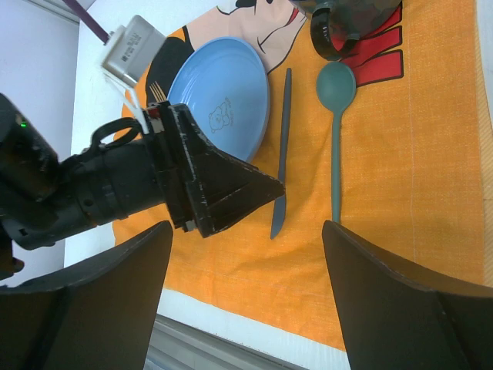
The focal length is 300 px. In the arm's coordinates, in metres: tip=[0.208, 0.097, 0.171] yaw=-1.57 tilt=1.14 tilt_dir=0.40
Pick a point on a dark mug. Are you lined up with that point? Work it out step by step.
Dark mug: pixel (347, 21)
Spot straight below the gripper: (361, 222)
Error right in the picture ≈ 0.009 m (measured parallel to the ground, though from here the point appears left of the landing spot)
Error up in the picture ≈ 0.172 m
Picture right, in the arm's axes = (cos(yaw), sin(yaw)) = (cos(-1.57), sin(-1.57)) = (0.001, -1.000)
Picture up, in the arm's axes = (-sin(yaw), cos(yaw)) = (1.000, 0.001)
Move = error right × picture right + error up × picture up = 0.009 × (0.001, -1.000) + 0.172 × (1.000, 0.001) = (0.172, -0.009) m
Goal = tip + move = (0.208, 0.097) + (0.172, -0.009) = (0.380, 0.088) m
Length of the move = √(0.172² + (-0.009)²) = 0.172 m
Lined up (within 0.02 m)? 0.172 ≥ 0.02, so no
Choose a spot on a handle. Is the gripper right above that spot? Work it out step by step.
Handle: pixel (326, 49)
Spot straight below the gripper: (361, 222)
Error right in the picture ≈ 0.001 m
Error up in the picture ≈ 0.137 m
Picture right, in the arm's axes = (cos(yaw), sin(yaw)) = (cos(-1.57), sin(-1.57)) = (0.001, -1.000)
Picture up, in the arm's axes = (-sin(yaw), cos(yaw)) = (1.000, 0.001)
Move = error right × picture right + error up × picture up = 0.001 × (0.001, -1.000) + 0.137 × (1.000, 0.001) = (0.137, -0.001) m
Goal = tip + move = (0.208, 0.097) + (0.137, -0.001) = (0.345, 0.096) m
Length of the move = √(0.137² + (-0.001)²) = 0.137 m
Lined up (within 0.02 m)? 0.137 ≥ 0.02, so no
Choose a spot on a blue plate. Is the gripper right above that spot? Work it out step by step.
Blue plate: pixel (221, 82)
Spot straight below the gripper: (361, 222)
Error right in the picture ≈ -0.177 m
Error up in the picture ≈ 0.186 m
Picture right, in the arm's axes = (cos(yaw), sin(yaw)) = (cos(-1.57), sin(-1.57)) = (0.001, -1.000)
Picture up, in the arm's axes = (-sin(yaw), cos(yaw)) = (1.000, 0.001)
Move = error right × picture right + error up × picture up = -0.177 × (0.001, -1.000) + 0.186 × (1.000, 0.001) = (0.186, 0.177) m
Goal = tip + move = (0.208, 0.097) + (0.186, 0.177) = (0.394, 0.274) m
Length of the move = √(0.186² + 0.177²) = 0.257 m
Lined up (within 0.02 m)? 0.257 ≥ 0.02, so no
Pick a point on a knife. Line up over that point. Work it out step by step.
Knife: pixel (276, 227)
Spot straight below the gripper: (361, 222)
Error right in the picture ≈ -0.093 m
Error up in the picture ≈ -0.005 m
Picture right, in the arm's axes = (cos(yaw), sin(yaw)) = (cos(-1.57), sin(-1.57)) = (0.001, -1.000)
Picture up, in the arm's axes = (-sin(yaw), cos(yaw)) = (1.000, 0.001)
Move = error right × picture right + error up × picture up = -0.093 × (0.001, -1.000) + (-0.005) × (1.000, 0.001) = (-0.005, 0.093) m
Goal = tip + move = (0.208, 0.097) + (-0.005, 0.093) = (0.203, 0.190) m
Length of the move = √((-0.005)² + 0.093²) = 0.093 m
Lined up before the move (within 0.02 m)? 0.093 ≥ 0.02, so no
